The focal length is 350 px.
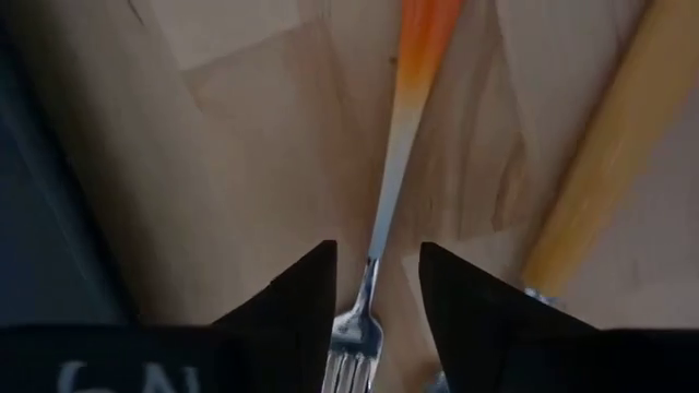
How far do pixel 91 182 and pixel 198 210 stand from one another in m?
0.036

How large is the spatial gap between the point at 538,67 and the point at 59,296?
0.589 feet

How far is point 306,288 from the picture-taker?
0.237 ft

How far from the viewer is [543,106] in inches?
4.00

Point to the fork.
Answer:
(384, 207)

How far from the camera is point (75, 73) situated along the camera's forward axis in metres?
0.104

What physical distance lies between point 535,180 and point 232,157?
3.71 inches

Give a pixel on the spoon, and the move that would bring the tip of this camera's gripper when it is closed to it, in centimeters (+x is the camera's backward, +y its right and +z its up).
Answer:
(612, 164), offset (1.0, 6.3, 2.9)

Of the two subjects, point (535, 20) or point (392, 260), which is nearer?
point (535, 20)

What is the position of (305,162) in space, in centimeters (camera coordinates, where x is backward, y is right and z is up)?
(-11.0, -1.5, 1.2)

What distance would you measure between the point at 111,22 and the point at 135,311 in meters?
0.100

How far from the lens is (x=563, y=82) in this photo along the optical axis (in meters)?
0.099

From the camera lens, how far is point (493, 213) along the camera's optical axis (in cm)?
11.2

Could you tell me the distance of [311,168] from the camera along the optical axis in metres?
0.110

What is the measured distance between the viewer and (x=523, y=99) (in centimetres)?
10.1

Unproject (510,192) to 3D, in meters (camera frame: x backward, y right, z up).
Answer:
(-0.110, 0.049, 0.002)

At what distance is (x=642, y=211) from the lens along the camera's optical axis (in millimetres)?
110
